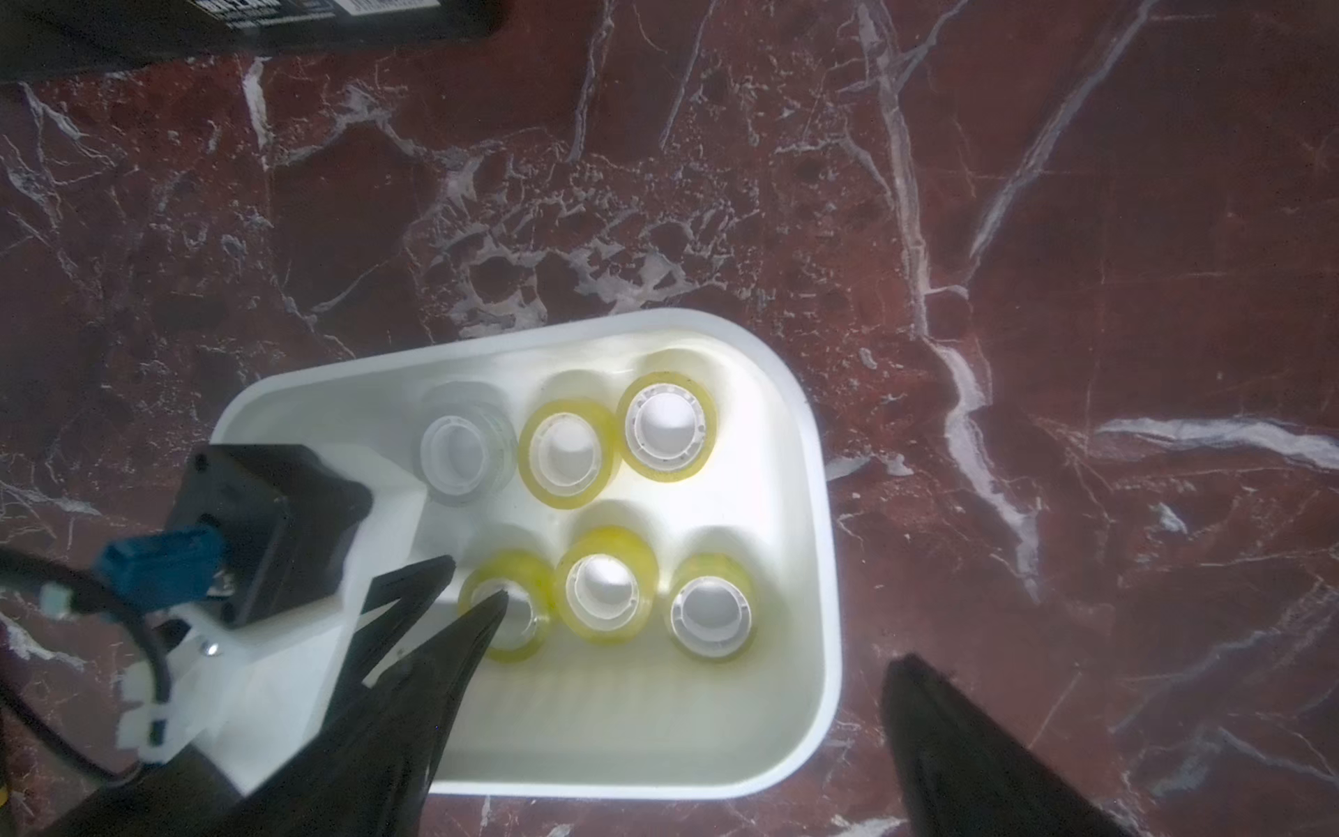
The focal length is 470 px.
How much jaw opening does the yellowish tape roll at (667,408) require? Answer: 4.3 cm
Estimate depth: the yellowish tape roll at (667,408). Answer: 21.2 cm
